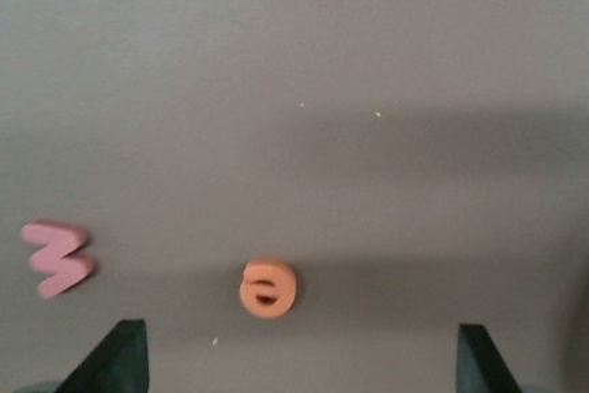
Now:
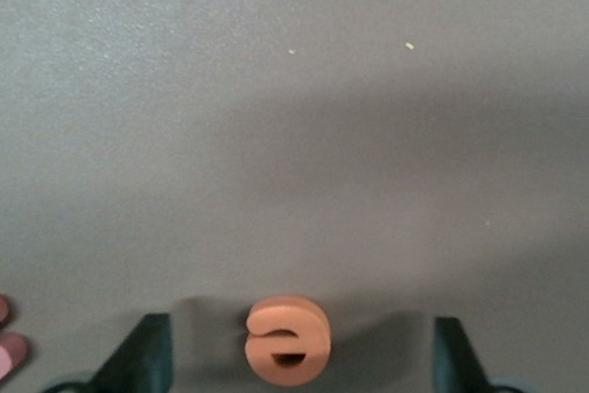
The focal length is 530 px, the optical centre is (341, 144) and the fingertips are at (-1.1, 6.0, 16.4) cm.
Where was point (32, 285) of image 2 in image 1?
[105, 225]
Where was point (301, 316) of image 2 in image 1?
[278, 273]
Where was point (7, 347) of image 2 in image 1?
[84, 262]
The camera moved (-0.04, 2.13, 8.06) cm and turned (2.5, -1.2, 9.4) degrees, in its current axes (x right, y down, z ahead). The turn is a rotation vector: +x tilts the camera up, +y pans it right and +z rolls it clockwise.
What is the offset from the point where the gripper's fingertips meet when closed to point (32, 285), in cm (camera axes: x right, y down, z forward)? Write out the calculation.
Same point in image 1: (105, 225)
Lens distortion: small
Without the rotation = (105, 225) rotated by (-2.5, 1.2, -9.4) degrees = (134, 285)
Disparity in x = 134 - 32 = 102 px
Pixels from centre = 134 - 341 = -207 px
Depth = (focal length * move right - pixels from centre * move ahead) / disparity = (530 * (-0.04) - (-207) * 8.06) / 102 = (-21.2 - (-1668.42)) / 102 = 1647.22 / 102 = 16.1 cm
Right of the camera ≈ -9.5 cm
Down from the camera ≈ 4.4 cm
Offset = (right, down, depth) - fingertips = (-9.5, 4.4, 16.1) - (-1.1, 6.0, 16.4) = (-8.4, -1.6, -0.3) cm
Would the fingertips close on that exact spot? no
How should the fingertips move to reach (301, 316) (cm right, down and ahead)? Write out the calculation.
Same point in image 1: (278, 273)
Lens distortion: small, but there's too little parallax to triangulate reliably
Estimated depth ≈ 15.5 cm
Right of the camera = (x - centre x) * depth / focal length = (301 - 341) * 15.5 / 530 = -1.2 cm
Down from the camera = (y - centre y) * depth / focal length = (316 - 144) * 15.5 / 530 = 5.0 cm
Offset = (right, down, depth) - fingertips = (-1.2, 5.0, 15.5) - (-1.1, 6.0, 16.4) = (-0.1, -1.0, -0.9) cm
Would the fingertips close on that exact spot? yes
